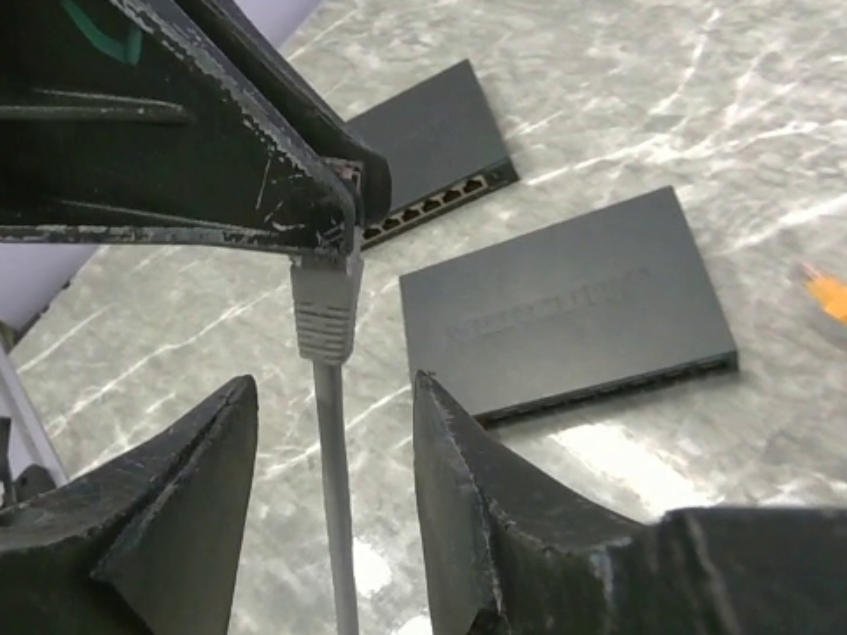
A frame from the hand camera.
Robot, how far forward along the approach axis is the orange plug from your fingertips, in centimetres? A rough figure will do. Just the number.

11

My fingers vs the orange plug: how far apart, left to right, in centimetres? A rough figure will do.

right 21

